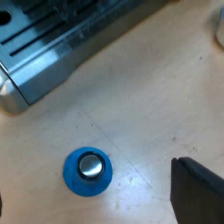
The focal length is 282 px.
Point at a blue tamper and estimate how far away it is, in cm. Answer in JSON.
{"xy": [87, 171], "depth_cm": 22.8}
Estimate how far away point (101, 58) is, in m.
0.332
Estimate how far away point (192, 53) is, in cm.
33.8
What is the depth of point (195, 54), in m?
0.338
